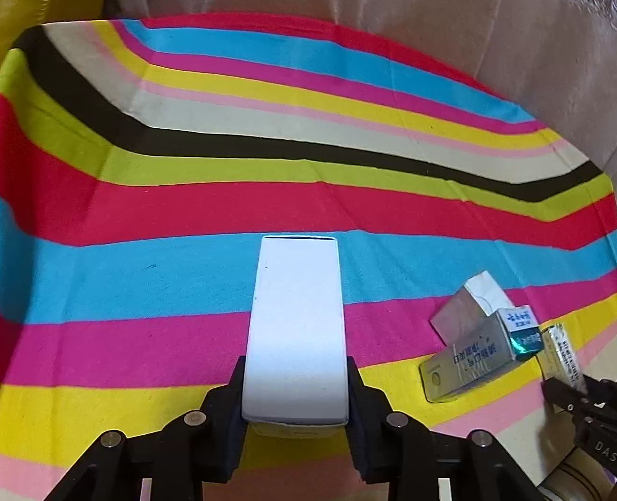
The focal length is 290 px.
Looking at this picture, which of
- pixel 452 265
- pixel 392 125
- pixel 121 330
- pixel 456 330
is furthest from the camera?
pixel 392 125

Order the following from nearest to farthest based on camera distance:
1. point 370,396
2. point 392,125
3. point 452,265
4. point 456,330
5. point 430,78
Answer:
1. point 370,396
2. point 456,330
3. point 452,265
4. point 392,125
5. point 430,78

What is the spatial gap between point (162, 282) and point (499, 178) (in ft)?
1.710

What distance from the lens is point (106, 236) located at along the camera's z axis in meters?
0.172

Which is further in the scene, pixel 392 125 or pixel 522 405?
pixel 392 125

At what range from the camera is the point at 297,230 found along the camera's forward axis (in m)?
0.215

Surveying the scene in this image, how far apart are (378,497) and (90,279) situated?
0.212 meters

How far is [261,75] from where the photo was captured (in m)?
0.357

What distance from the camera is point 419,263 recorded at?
0.715 feet

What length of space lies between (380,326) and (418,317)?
0.104 feet

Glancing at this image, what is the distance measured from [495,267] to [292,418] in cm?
25.4

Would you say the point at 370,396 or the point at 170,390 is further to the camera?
the point at 170,390

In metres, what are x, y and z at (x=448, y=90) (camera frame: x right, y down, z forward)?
(0.275, -0.323, 0.460)

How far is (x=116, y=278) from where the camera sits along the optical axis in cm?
15.4

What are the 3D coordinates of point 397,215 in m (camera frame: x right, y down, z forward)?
(0.081, -0.034, 0.258)

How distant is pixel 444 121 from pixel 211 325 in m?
0.509

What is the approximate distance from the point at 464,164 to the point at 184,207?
1.353 ft

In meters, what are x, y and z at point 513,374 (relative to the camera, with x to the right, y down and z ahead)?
(0.158, 0.087, 0.165)

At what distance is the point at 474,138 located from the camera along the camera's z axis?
455 millimetres

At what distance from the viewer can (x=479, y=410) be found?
14.2 centimetres

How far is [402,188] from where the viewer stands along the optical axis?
0.972 ft

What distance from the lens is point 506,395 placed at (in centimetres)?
15.2
